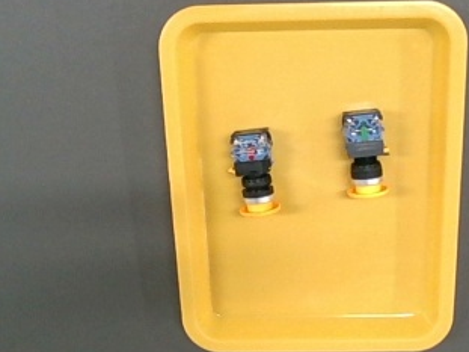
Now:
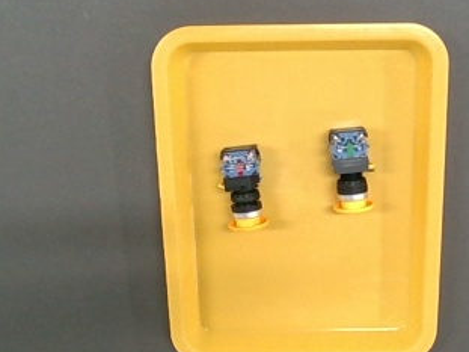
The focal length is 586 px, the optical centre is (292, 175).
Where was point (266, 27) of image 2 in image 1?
[277, 6]
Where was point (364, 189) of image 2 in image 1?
[378, 173]
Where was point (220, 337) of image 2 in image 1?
[233, 323]
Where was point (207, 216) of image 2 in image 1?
[218, 201]
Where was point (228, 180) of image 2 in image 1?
[239, 164]
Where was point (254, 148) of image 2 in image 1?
[265, 132]
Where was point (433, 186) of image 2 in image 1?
[450, 170]
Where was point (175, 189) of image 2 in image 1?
[185, 174]
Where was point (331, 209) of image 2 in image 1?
[344, 193]
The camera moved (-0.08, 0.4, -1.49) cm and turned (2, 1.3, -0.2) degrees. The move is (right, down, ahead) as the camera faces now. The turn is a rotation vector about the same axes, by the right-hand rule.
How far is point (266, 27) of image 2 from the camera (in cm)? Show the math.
In image 1: (277, 6)
Lens distortion: small
With the camera's turn undone = (277, 6) rotated by (-2, -1.3, 0.2) degrees = (264, 28)
Parallax in x = 264 - 266 = -2 px, too small to triangulate
Depth ~ 51.3 cm
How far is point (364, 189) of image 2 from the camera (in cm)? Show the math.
In image 1: (378, 173)
Lens distortion: small
With the camera's turn undone = (378, 173) rotated by (-2, -1.3, 0.2) degrees = (364, 194)
Parallax in y = 194 - 189 = 5 px, too small to triangulate
Depth ~ 54.1 cm
